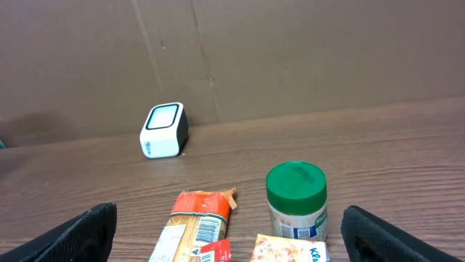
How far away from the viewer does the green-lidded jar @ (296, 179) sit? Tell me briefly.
Approximately 261 mm.
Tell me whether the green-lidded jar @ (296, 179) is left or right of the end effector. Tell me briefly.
From what I can see, right.
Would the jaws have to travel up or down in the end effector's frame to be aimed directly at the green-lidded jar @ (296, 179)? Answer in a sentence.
Move the gripper down.
